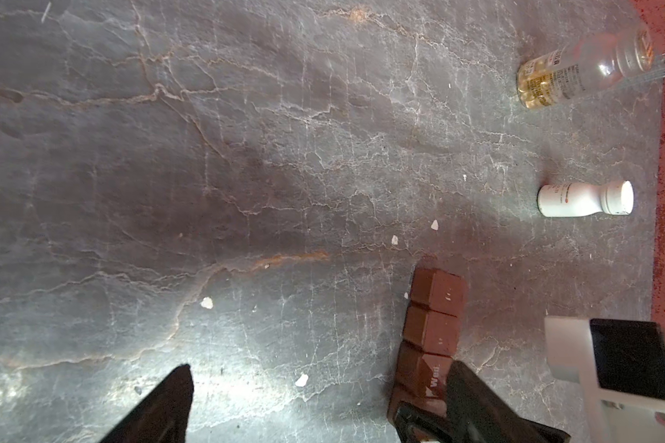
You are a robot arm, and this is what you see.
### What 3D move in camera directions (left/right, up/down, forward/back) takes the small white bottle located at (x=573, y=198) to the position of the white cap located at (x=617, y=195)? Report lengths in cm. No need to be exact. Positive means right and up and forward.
[+2, +0, -3]

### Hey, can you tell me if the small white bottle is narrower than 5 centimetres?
Yes

